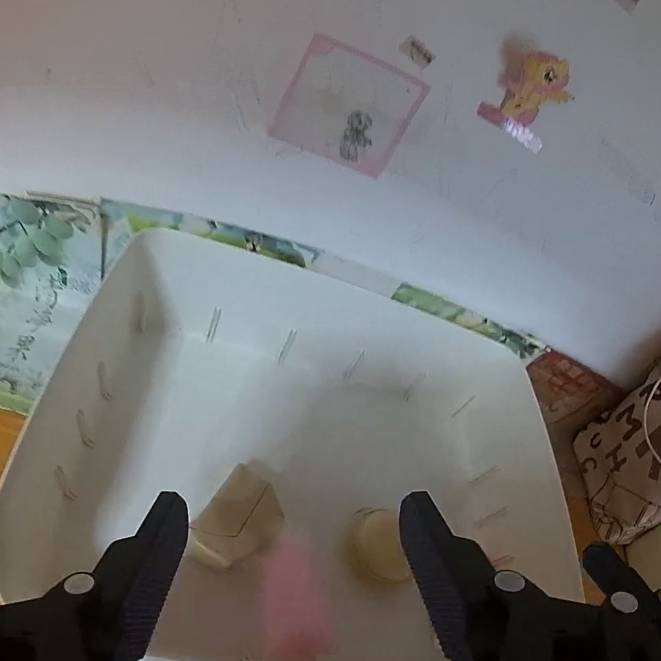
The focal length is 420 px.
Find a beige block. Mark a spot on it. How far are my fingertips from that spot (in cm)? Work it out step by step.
Where the fingertips would meet: at (289, 502), depth ≈ 13.1 cm
Beige block: at (238, 517), depth ≈ 22.4 cm
Ahead = object depth - fingertip depth = 22.4 - 13.1 = 9.3 cm
Right of the fingertips ≈ -2.8 cm
Down from the fingertips ≈ 3.4 cm
Straight-line distance = √(ahead² + right² + down²) = √(9.3² + (-2.8)² + 3.4²) = 10.3 cm
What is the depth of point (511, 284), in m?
0.280
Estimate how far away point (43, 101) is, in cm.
17.7
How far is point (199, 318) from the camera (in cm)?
30.9
